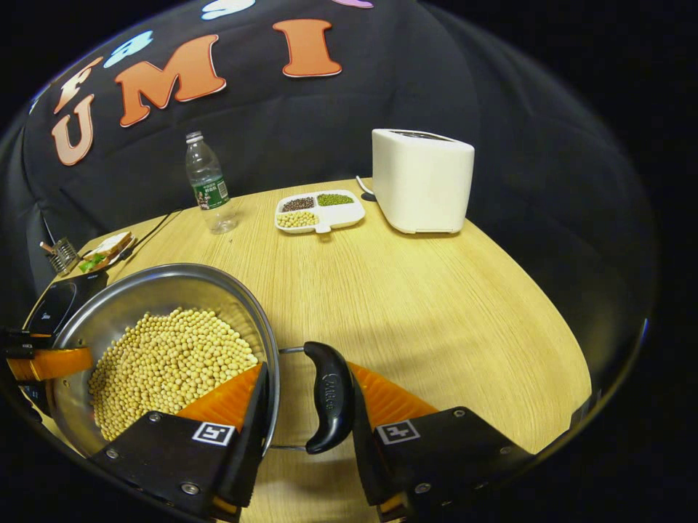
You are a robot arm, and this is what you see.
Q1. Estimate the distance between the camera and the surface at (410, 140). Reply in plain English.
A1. Around 25.3 cm.

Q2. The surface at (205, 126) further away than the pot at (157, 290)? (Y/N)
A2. Y

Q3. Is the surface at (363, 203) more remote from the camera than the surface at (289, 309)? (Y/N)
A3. Y

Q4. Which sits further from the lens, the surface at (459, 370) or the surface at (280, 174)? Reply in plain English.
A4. My answer is the surface at (280, 174).

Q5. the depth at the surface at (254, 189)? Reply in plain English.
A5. Somewhere near 60.0 cm.

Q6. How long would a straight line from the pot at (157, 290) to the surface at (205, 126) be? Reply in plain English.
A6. ~53.9 cm

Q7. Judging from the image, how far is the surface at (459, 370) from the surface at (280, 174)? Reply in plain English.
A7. Around 64.0 cm, point to point.

